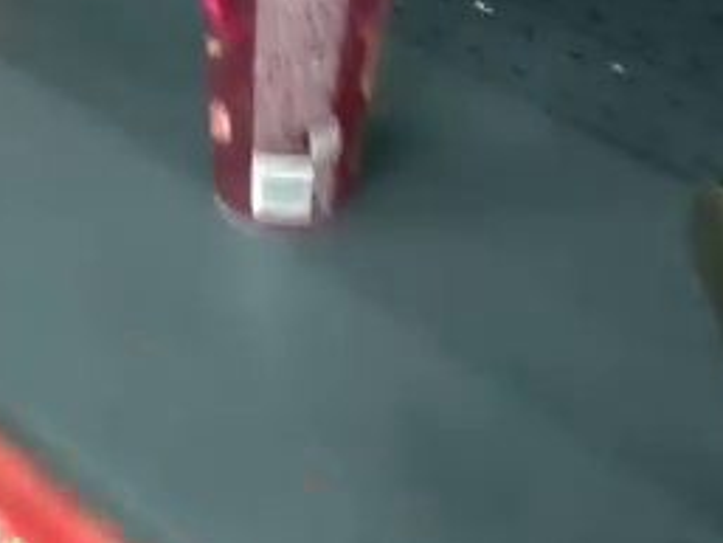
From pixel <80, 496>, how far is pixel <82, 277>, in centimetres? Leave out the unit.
10.2
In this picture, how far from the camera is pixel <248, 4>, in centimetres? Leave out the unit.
30.8
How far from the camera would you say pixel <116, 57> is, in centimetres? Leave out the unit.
48.3
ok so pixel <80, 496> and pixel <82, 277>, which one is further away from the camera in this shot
pixel <82, 277>
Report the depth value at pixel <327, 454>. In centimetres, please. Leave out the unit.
35.5
